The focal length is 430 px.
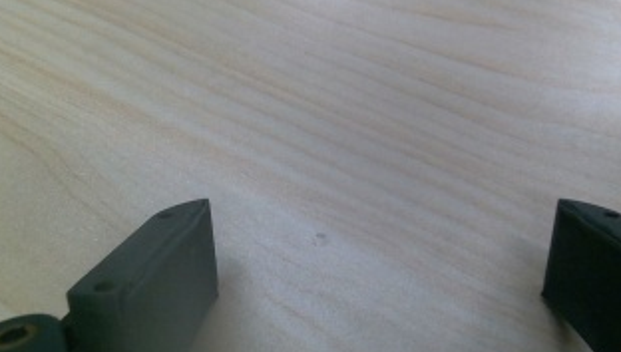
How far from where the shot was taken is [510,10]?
14.7cm

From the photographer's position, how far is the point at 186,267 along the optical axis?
0.254ft

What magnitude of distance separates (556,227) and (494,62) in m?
0.071

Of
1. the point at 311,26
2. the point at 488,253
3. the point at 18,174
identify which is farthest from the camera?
the point at 311,26

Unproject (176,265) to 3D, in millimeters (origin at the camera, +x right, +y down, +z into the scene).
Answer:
(-23, 15, 74)

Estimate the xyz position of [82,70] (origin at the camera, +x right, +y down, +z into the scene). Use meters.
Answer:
(-0.072, -0.033, 0.144)

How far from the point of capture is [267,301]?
0.328 ft

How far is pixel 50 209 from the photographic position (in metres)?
0.117

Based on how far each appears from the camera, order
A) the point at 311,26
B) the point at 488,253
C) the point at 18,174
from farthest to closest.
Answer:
1. the point at 311,26
2. the point at 18,174
3. the point at 488,253

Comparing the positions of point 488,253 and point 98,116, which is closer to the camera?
point 488,253

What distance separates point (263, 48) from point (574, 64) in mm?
100

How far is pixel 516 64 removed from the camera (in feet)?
0.439

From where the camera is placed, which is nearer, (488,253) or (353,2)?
(488,253)

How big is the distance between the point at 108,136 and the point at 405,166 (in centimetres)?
8.5

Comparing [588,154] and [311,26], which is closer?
[588,154]

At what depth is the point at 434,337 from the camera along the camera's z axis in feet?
0.304

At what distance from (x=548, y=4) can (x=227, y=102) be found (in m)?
0.115

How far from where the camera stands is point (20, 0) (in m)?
0.164

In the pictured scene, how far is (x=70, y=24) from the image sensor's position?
156 mm

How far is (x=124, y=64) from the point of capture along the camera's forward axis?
14.4cm

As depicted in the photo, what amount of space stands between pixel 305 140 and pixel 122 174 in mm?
51

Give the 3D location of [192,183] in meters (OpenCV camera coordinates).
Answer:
(-0.031, 0.002, 0.118)

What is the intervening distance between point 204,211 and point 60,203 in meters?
0.054
